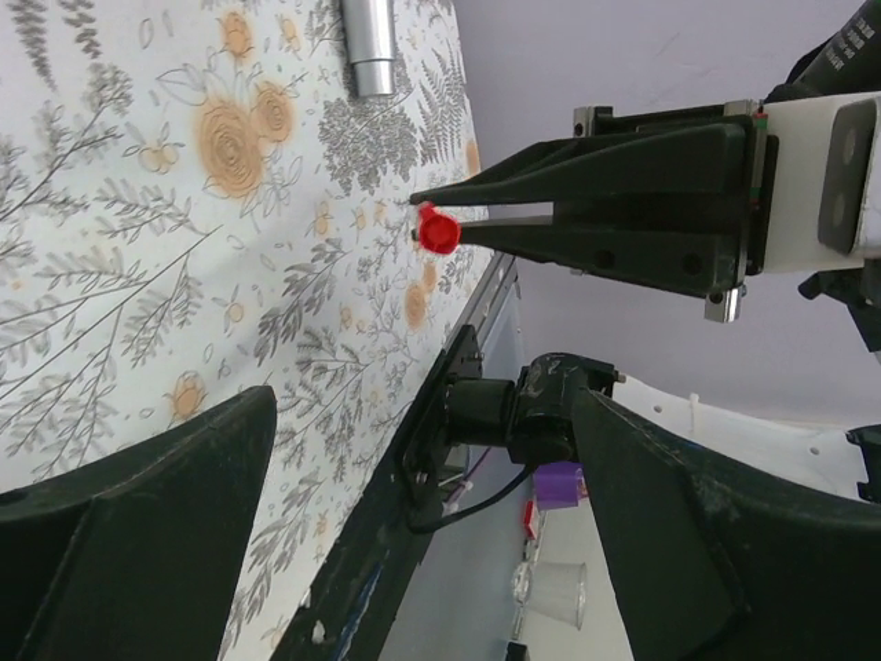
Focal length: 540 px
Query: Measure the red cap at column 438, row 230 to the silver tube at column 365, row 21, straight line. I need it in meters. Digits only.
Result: 0.239
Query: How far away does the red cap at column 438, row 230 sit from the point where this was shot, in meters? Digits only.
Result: 0.157
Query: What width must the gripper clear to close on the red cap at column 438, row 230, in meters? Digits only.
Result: 0.012
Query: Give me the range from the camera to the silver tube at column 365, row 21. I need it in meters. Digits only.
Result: 0.328
